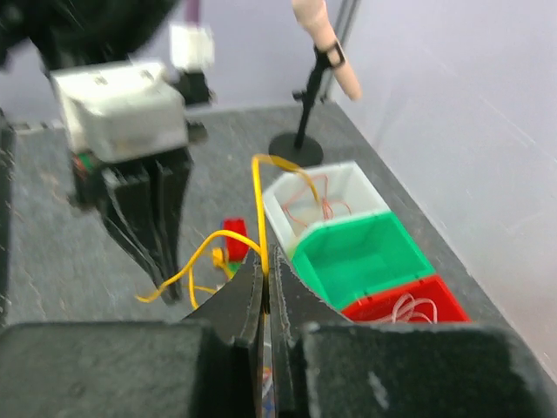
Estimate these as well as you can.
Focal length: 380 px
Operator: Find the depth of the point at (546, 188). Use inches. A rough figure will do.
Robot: Around 21 inches.
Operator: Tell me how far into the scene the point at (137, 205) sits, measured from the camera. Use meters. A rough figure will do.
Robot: Roughly 0.22 meters from the viewpoint.
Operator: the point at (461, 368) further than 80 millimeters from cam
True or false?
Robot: false
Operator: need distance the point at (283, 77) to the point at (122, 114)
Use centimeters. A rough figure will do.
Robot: 83 centimeters
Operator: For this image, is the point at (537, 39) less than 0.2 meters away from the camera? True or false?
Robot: false
